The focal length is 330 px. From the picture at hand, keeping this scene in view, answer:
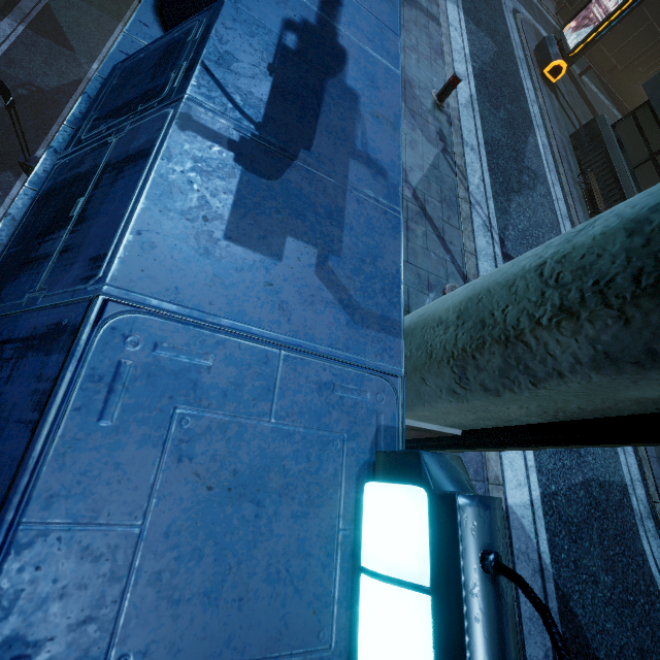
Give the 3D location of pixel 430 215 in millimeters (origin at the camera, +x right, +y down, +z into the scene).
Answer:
(1733, -1982, 5688)

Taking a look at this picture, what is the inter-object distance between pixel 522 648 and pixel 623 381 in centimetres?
434

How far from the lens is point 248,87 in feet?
5.26

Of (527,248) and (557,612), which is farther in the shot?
(527,248)

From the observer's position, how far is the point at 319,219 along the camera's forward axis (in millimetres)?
1554

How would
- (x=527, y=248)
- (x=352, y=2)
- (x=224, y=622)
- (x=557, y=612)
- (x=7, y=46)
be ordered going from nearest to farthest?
1. (x=224, y=622)
2. (x=352, y=2)
3. (x=557, y=612)
4. (x=527, y=248)
5. (x=7, y=46)

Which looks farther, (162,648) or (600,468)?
(600,468)

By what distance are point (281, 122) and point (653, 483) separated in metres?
9.17

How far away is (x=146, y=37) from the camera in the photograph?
2.43 meters

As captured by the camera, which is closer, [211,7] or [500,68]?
[211,7]

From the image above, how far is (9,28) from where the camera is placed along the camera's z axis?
1530 centimetres

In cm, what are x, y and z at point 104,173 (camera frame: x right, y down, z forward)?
(-95, -66, 139)

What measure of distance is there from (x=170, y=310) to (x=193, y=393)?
282mm

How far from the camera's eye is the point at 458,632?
79 centimetres

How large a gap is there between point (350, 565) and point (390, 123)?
240cm

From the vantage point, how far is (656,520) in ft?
20.3

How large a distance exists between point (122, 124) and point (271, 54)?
87 centimetres

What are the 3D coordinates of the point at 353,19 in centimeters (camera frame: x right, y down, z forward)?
(17, -222, 236)

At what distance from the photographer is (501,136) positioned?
27.9 feet

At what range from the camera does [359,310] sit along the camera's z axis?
1494mm

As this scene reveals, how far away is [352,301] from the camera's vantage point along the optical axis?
1490 mm

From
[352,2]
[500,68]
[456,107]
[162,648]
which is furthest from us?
[500,68]

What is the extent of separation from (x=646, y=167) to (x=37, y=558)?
14197mm
